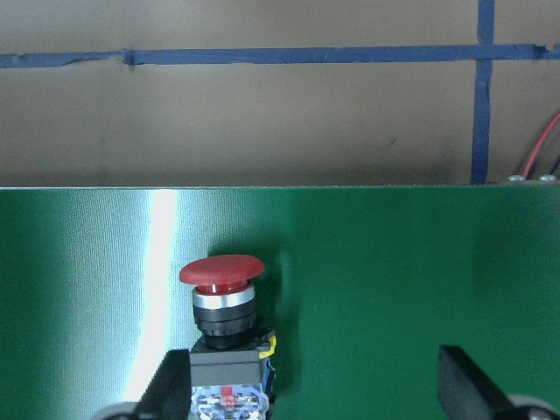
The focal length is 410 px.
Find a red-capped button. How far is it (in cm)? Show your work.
Pixel: (220, 275)
Edges: (179, 274), (257, 274)
Size in the image = 257 - 179 = 78 px
Physical size ~ 3.6 cm
Distance = focal length * physical size / size in the image = 410 * 3.6 / 78 = 18.9 cm
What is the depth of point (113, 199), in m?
0.212
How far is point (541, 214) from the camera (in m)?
0.189
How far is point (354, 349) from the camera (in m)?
0.202
